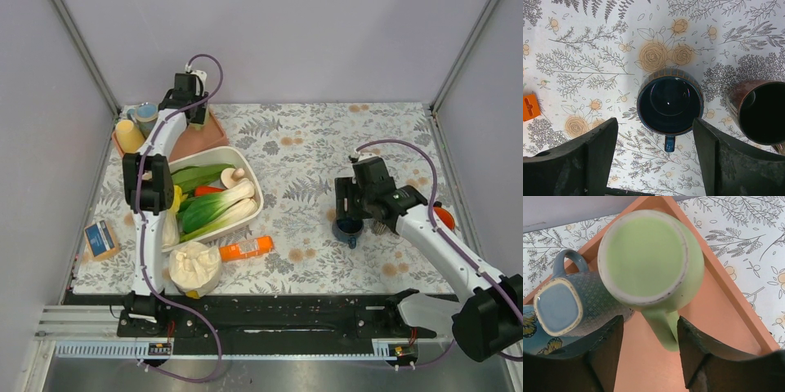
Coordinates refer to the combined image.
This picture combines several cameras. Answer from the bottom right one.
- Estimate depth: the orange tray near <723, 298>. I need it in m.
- Around 0.192 m
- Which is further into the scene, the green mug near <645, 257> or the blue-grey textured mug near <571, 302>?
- The blue-grey textured mug
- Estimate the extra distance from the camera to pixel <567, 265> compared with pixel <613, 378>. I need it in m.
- Around 0.098 m
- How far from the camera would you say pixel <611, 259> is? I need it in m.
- Around 0.108 m
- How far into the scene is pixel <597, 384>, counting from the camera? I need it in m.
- Around 0.078 m
